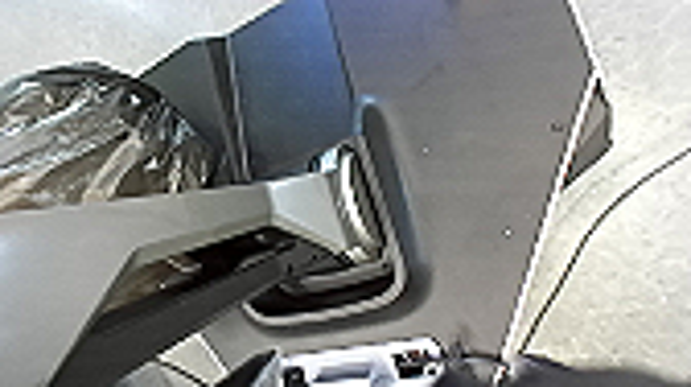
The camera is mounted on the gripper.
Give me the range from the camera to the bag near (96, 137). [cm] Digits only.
31
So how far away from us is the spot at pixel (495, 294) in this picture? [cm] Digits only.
37
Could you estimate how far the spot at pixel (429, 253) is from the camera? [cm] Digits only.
39
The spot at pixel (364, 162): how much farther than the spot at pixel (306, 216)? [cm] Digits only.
9
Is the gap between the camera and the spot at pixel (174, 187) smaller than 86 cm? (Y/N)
Y
